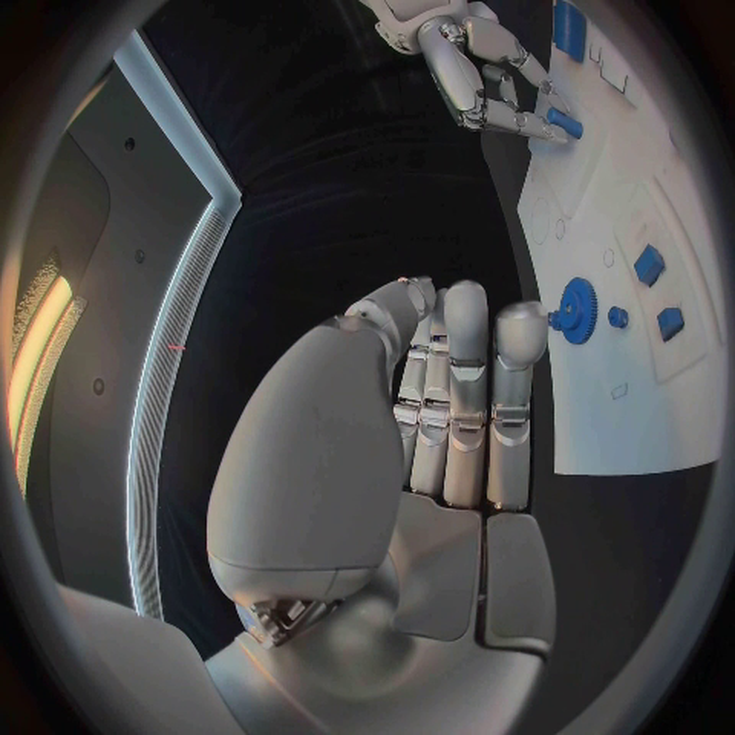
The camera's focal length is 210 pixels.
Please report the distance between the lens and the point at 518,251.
~32.9 centimeters

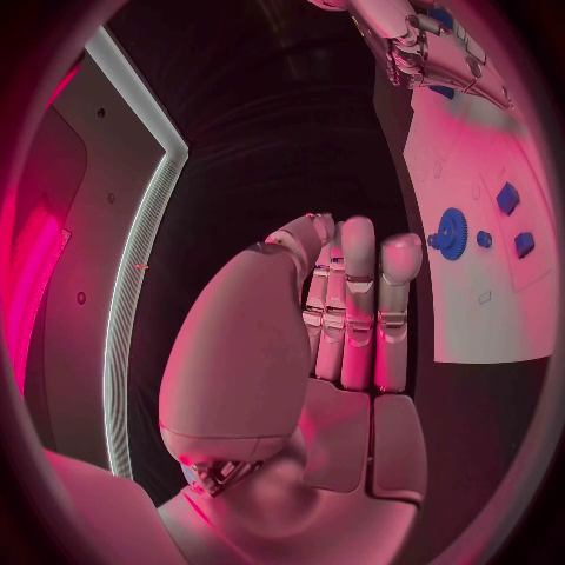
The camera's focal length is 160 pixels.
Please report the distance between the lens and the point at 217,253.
~97.0 centimeters

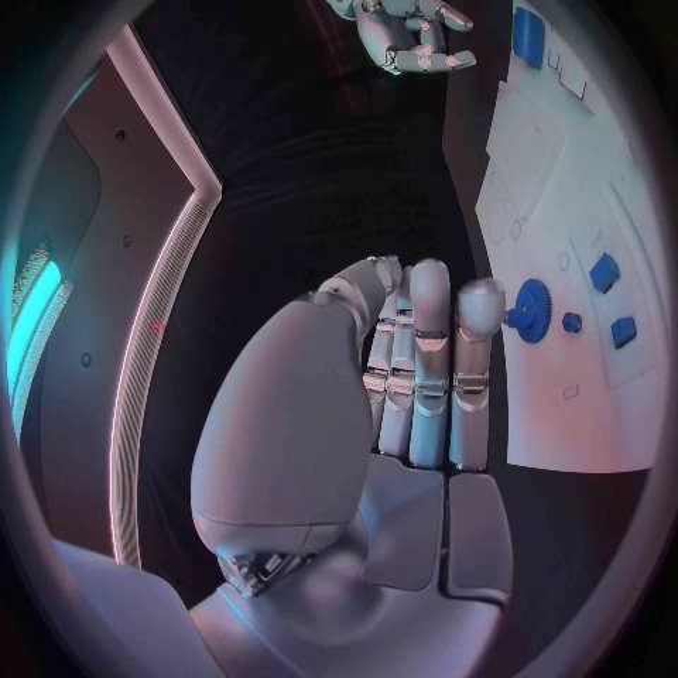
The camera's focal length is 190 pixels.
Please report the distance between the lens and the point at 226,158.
~138.3 centimeters

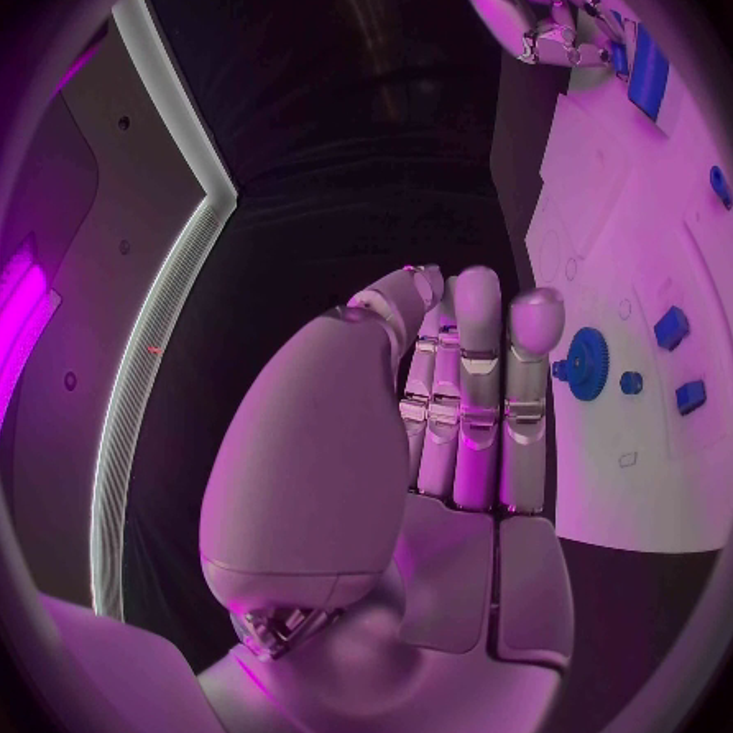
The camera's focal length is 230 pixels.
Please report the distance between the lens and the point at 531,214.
~28.7 centimeters

